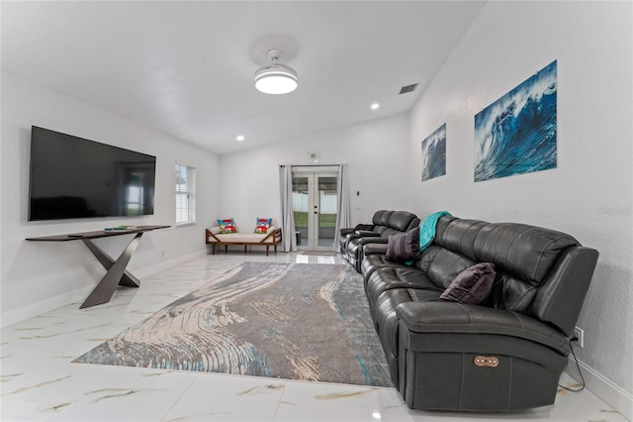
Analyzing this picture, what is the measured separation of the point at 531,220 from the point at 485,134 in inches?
44.6

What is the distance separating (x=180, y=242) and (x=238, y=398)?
4396 millimetres

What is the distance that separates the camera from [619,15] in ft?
5.08

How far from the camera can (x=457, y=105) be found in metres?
3.68

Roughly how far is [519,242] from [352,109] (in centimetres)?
438

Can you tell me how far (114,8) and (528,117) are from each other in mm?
3340

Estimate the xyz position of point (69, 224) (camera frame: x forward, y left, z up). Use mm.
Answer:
(3189, 2837, -154)

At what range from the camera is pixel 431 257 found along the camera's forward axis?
2855mm

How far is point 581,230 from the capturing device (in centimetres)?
181

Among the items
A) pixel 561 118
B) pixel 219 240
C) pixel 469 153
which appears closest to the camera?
pixel 561 118

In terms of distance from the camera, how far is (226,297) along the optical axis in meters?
3.43

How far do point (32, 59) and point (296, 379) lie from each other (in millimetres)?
3498

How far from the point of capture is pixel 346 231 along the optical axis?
608 cm

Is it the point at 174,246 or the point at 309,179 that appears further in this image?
the point at 309,179

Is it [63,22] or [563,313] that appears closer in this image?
[563,313]

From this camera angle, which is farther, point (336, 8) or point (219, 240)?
point (219, 240)

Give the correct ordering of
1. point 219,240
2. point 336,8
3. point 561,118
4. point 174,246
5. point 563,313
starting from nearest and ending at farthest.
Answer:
point 563,313 < point 561,118 < point 336,8 < point 174,246 < point 219,240

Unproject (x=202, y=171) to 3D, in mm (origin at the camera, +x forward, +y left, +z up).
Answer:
(6250, 2574, 880)

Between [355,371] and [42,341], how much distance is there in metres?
2.59

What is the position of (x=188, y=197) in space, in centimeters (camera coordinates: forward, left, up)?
(589, 272, 28)

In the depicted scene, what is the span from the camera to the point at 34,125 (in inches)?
110

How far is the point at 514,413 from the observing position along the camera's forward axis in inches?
60.2

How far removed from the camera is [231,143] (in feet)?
20.4
